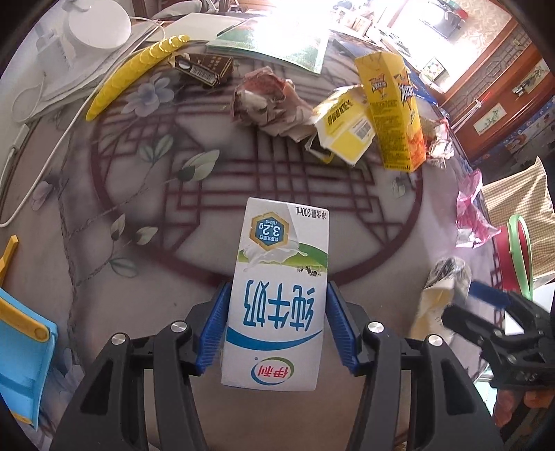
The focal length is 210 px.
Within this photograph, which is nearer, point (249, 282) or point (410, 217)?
point (249, 282)

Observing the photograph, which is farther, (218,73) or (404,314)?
(218,73)

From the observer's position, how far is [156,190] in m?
0.15

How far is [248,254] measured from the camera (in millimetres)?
114

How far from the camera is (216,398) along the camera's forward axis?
0.12 m

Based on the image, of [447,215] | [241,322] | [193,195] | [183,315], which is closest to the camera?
[241,322]

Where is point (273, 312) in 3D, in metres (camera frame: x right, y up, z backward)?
(-0.002, -0.040, -0.105)

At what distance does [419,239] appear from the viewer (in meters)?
0.20

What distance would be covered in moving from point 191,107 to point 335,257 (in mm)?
210

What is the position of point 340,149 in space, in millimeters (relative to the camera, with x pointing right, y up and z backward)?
(54, 74, -170)

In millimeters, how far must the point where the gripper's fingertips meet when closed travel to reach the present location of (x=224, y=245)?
53

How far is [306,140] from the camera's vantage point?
0.19 meters

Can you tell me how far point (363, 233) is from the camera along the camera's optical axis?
0.605 feet

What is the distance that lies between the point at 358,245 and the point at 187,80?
27.6 cm

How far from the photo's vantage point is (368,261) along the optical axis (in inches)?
6.99

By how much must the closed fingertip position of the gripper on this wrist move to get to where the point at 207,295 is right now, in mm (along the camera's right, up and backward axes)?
(-49, -8, -11)

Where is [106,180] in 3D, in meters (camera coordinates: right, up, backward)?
(-0.158, 0.050, -0.145)

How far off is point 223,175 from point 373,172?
157 millimetres

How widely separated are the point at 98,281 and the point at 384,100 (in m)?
0.31

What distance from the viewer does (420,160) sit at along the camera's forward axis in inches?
7.71

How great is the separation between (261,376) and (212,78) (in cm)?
28.5

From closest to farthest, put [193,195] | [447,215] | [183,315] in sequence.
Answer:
[183,315] < [193,195] < [447,215]

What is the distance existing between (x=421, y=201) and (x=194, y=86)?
31.2cm

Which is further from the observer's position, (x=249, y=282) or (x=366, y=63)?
(x=366, y=63)

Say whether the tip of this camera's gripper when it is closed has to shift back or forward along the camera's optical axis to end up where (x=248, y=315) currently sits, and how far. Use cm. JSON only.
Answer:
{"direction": "back", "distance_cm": 2.8}

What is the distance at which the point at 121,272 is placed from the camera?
12.9 centimetres

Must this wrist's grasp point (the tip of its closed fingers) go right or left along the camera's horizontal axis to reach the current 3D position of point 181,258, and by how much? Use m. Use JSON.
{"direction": "left", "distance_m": 0.070}
